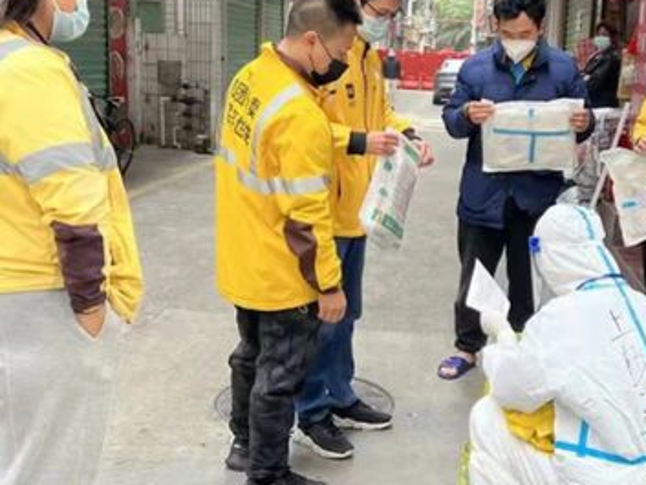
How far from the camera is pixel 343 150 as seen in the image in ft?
10.6

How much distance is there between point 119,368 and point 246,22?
11.3 m

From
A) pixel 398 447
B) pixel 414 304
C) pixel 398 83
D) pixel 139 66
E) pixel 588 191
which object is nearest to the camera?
pixel 398 447

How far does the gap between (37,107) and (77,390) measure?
2.18 feet

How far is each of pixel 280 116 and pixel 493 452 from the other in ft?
3.96

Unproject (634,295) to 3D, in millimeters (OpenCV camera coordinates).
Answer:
(900, 154, 2493)

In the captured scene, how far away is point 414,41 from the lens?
230 feet

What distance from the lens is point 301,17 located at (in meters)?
2.87

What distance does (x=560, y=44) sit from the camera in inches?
613

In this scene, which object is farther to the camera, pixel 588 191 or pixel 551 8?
pixel 551 8

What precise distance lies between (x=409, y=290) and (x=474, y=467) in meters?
3.30

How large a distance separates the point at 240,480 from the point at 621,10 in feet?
25.6

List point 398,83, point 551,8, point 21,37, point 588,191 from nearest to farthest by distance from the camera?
point 21,37, point 588,191, point 551,8, point 398,83

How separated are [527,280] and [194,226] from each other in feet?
13.5

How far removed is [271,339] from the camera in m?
2.99

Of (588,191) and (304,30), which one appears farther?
(588,191)

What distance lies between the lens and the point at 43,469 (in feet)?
7.06

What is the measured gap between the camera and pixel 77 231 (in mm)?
1974

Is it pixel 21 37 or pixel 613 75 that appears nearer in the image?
pixel 21 37

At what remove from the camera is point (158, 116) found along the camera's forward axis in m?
13.1

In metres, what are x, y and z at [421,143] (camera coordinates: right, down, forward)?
(0.40, -0.40, 3.54)

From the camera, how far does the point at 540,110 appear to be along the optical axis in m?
3.89

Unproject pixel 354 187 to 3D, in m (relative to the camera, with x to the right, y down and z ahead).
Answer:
(0.12, -0.21, 3.41)
